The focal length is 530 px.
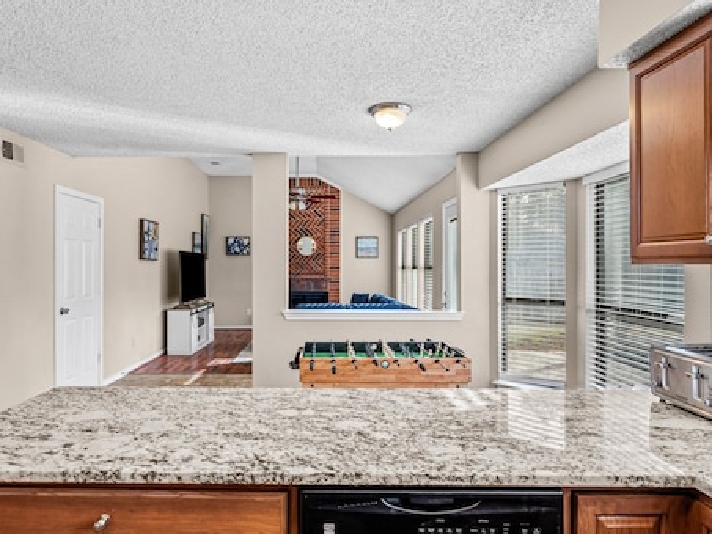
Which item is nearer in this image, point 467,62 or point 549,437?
point 549,437

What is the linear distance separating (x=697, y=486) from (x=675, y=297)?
2.03 m

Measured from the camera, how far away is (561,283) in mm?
4289

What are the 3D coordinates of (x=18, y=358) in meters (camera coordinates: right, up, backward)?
(-2.62, -0.71, -3.96)

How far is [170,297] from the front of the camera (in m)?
7.76

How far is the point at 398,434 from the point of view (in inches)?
57.3

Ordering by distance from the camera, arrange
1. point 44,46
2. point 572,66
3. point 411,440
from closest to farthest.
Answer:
point 411,440 → point 44,46 → point 572,66

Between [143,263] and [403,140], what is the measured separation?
401 cm

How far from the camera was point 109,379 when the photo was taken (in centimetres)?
559

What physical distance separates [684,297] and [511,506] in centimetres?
188

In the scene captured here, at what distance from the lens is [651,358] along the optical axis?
1887mm

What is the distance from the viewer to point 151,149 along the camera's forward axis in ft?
15.0

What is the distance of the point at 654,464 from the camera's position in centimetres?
128

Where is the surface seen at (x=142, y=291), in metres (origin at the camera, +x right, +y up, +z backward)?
(-2.73, -0.31, -6.62)

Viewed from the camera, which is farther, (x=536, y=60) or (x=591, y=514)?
(x=536, y=60)

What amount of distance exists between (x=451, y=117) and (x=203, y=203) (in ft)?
23.1

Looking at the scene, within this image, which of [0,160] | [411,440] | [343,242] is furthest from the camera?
[343,242]

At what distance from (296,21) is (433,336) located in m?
3.11

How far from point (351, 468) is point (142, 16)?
6.33 feet

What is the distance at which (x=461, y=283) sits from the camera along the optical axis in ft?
15.6

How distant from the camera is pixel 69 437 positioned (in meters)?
1.37

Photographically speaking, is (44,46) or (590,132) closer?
(44,46)

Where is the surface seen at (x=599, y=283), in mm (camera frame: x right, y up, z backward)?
(1696, -116, -3878)
